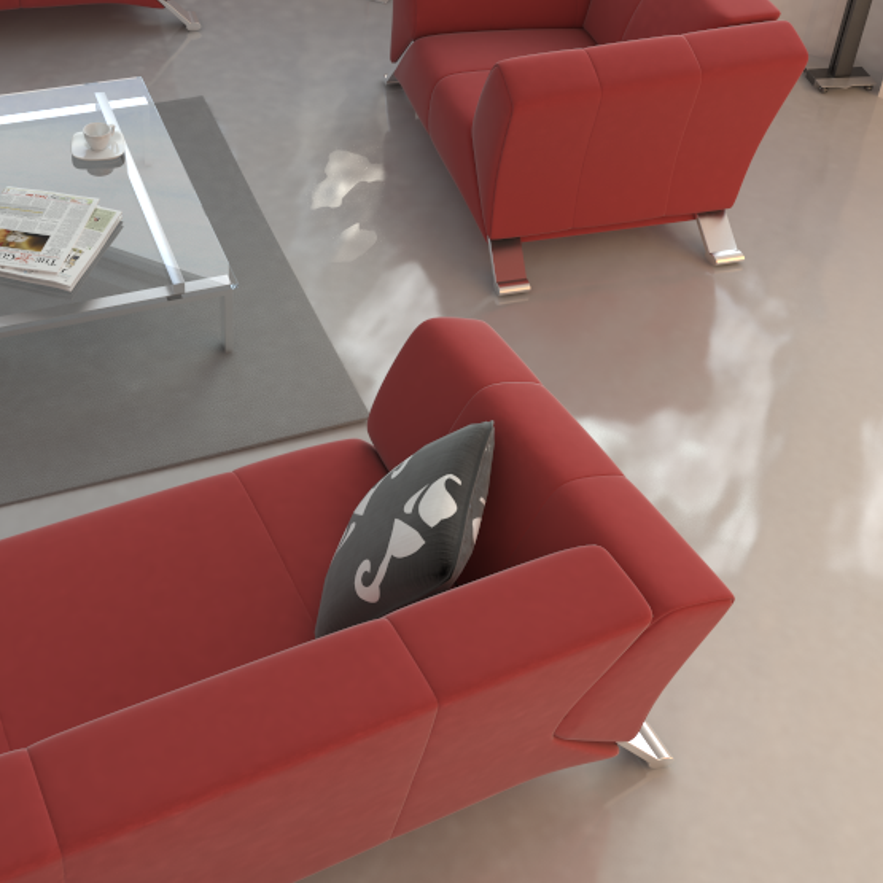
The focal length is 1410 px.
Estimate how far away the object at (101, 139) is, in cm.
409.5
